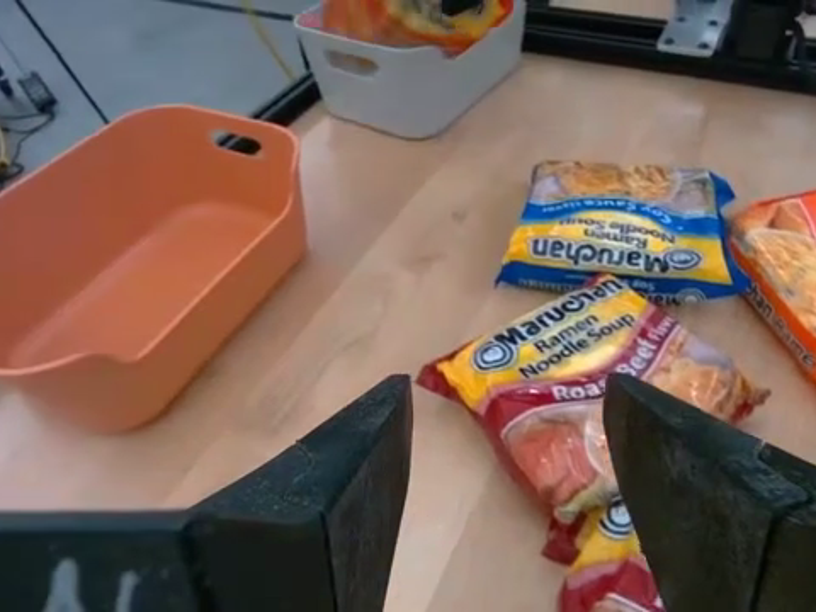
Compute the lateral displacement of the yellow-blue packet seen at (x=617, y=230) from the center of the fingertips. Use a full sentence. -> To line the gripper up with the yellow-blue packet seen at (x=617, y=230), it needs to move 84 mm right.
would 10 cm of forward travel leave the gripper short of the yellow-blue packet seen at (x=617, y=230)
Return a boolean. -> true
